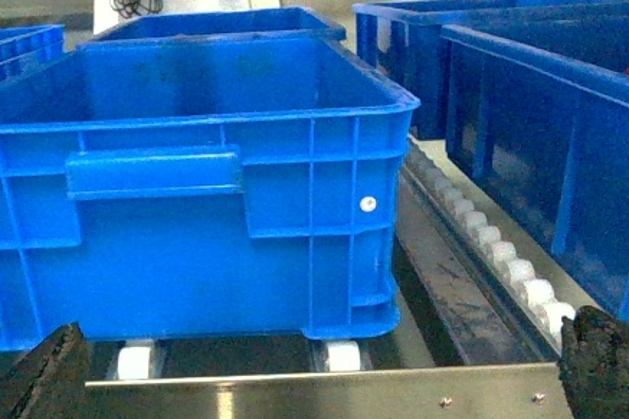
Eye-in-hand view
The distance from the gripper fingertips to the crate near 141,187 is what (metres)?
0.256m.
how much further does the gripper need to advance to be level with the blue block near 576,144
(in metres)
0.358m.
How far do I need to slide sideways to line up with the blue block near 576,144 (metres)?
0.251m to the right.
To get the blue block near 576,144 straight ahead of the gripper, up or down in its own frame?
Down.
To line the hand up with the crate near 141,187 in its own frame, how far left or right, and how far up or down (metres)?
0.072m to the left, then 0.075m down.
